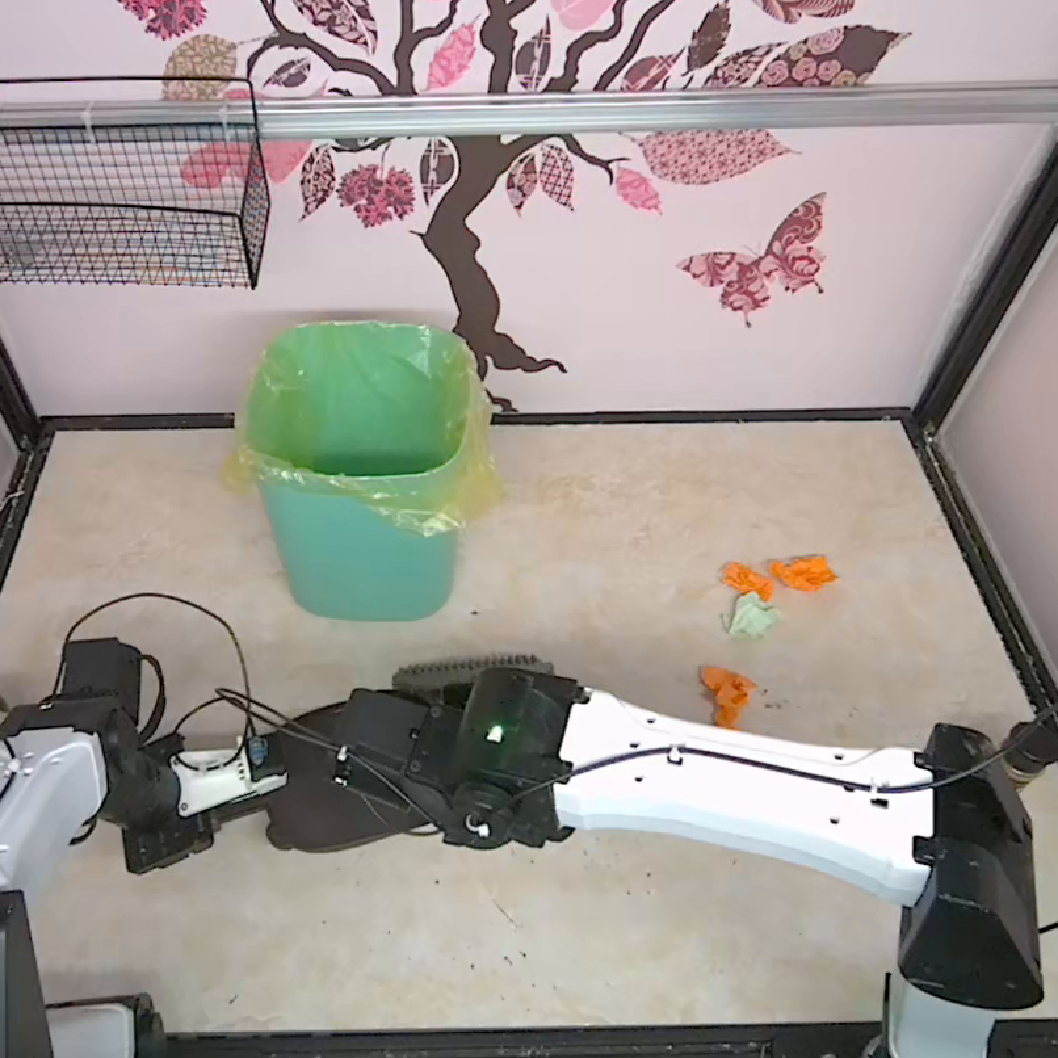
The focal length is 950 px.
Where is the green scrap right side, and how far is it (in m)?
(751, 616), 1.032 m
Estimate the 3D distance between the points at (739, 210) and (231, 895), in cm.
88.6
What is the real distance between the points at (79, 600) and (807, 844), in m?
0.849
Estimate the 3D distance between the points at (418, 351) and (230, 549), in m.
0.333
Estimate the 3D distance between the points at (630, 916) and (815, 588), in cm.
42.9
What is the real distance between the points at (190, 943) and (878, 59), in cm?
105.2
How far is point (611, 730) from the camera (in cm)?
50.6
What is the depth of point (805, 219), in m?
1.085
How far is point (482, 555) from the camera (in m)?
1.109
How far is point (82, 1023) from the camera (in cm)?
59.7
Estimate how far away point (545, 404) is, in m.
1.248
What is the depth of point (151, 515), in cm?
114.9
